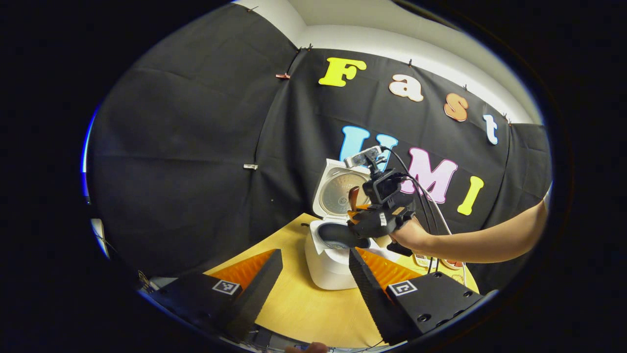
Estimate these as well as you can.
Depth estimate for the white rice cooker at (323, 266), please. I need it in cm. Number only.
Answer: 34.4
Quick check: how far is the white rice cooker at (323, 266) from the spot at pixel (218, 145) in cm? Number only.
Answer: 75.2
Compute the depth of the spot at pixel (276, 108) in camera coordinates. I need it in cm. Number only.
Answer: 92.5
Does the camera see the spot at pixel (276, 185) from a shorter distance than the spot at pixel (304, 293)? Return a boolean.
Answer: false
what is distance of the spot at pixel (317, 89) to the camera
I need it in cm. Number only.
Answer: 87.4
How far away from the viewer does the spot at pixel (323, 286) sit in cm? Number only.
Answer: 35.9
